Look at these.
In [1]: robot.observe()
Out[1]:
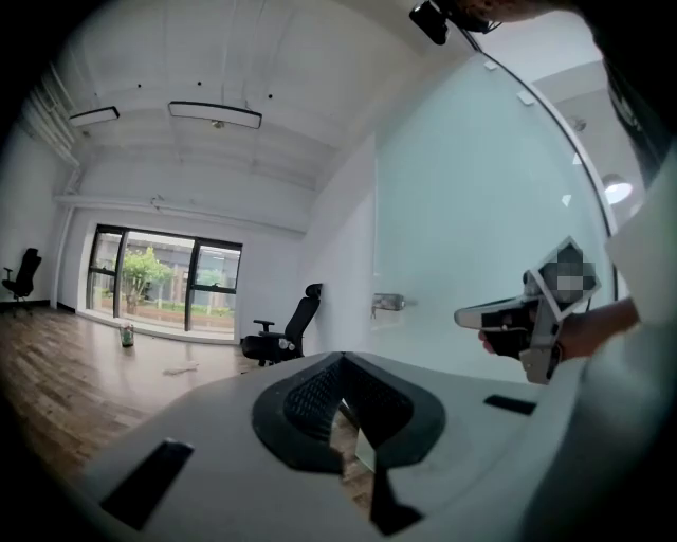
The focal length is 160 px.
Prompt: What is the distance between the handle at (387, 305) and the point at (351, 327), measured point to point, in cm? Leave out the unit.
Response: 62

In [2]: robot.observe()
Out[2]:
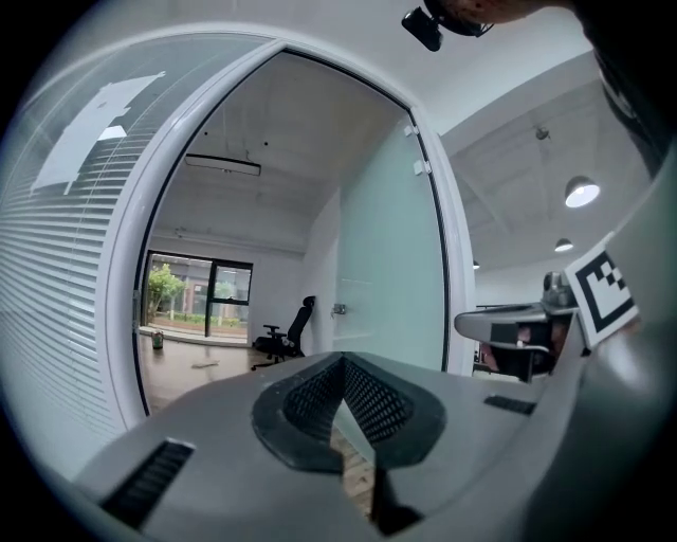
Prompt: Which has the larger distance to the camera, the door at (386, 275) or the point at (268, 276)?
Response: point at (268, 276)

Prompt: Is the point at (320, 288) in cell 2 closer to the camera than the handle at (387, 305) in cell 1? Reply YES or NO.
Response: NO

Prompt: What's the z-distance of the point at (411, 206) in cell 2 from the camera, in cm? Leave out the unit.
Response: 77

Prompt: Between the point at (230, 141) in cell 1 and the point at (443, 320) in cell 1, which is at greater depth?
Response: point at (230, 141) in cell 1

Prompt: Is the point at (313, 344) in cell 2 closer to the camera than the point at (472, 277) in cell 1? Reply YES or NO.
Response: NO

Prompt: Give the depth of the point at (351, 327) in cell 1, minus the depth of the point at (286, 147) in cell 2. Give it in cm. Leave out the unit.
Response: -97

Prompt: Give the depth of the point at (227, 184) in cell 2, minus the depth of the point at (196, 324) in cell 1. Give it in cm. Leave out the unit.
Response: 53

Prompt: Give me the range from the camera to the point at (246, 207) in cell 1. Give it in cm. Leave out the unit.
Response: 255

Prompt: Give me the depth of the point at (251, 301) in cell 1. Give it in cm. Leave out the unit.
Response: 263

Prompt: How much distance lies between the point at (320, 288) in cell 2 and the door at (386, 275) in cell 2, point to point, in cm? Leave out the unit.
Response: 145

